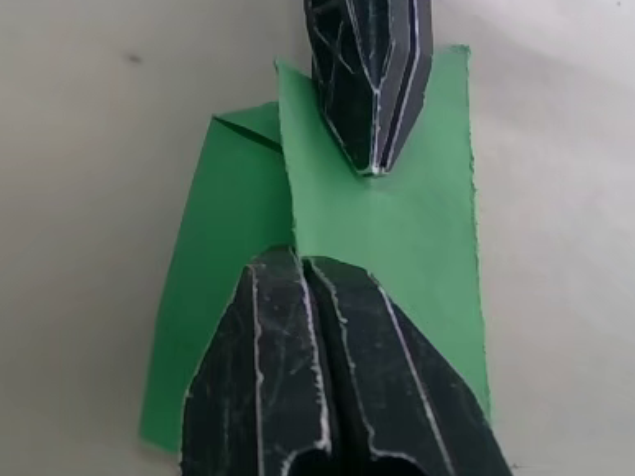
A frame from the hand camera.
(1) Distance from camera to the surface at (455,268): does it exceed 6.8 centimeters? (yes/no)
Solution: yes
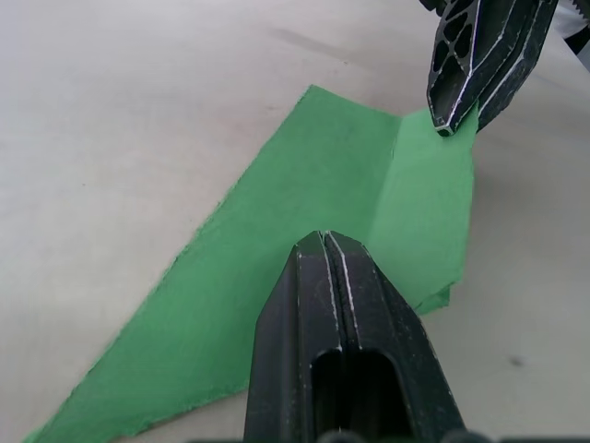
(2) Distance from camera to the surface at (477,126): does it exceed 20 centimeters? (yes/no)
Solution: no
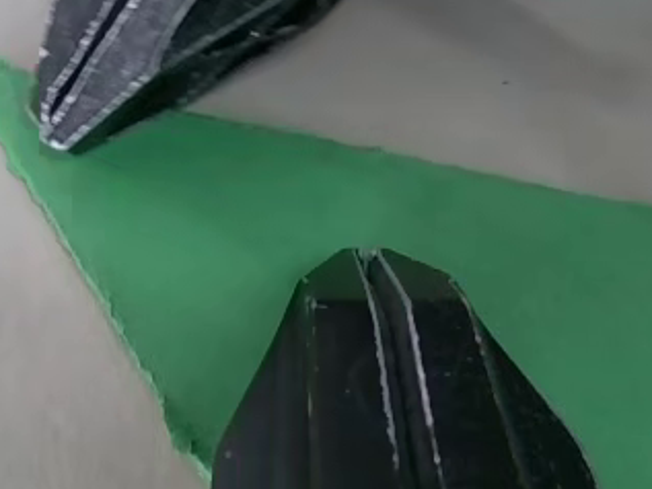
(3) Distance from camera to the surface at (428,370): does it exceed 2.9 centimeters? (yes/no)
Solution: yes
